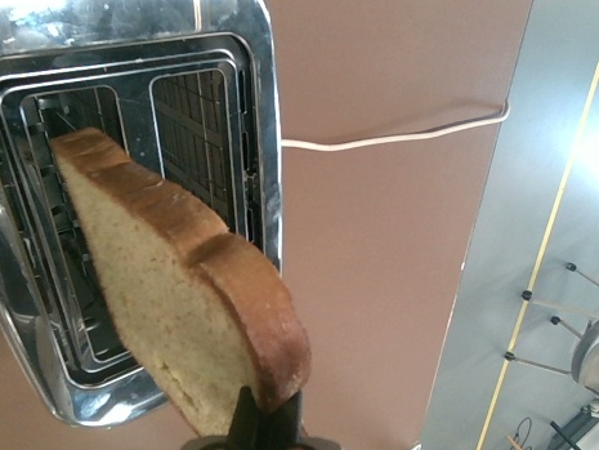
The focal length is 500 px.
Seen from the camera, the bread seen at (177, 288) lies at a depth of 16.2 cm.
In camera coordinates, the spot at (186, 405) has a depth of 20.4 cm.
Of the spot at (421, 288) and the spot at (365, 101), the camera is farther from the spot at (421, 288).
